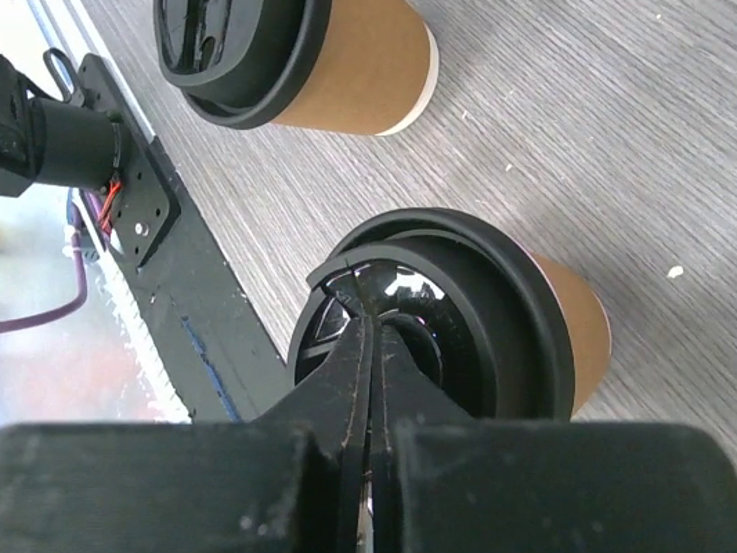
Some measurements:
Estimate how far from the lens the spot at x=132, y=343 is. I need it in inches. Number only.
17.0

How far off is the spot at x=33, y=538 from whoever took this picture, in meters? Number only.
0.031

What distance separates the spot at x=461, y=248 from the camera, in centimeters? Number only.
14.4

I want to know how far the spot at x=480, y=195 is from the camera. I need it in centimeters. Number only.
24.5

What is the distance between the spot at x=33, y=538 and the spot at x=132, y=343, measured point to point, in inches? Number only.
17.2

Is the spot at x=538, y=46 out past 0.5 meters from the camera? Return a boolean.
False

